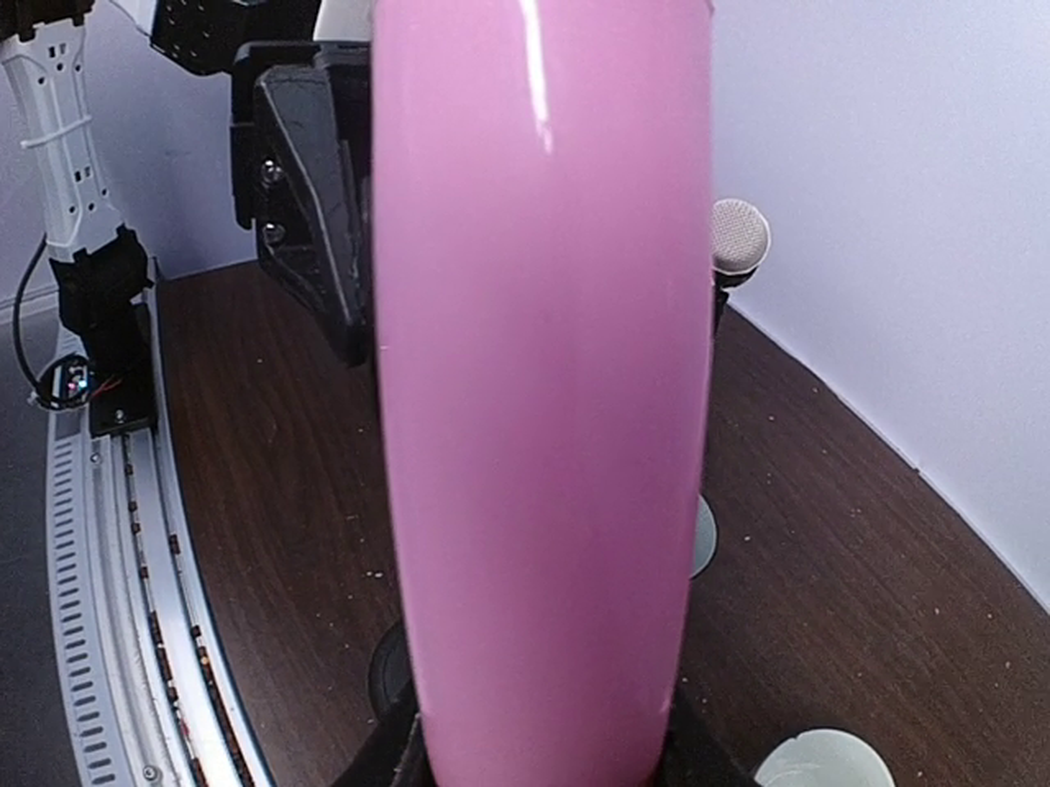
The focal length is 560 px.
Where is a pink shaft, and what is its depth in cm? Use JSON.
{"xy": [545, 123], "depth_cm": 4.5}
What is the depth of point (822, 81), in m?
0.562
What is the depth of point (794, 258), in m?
0.677
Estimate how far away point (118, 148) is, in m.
0.494
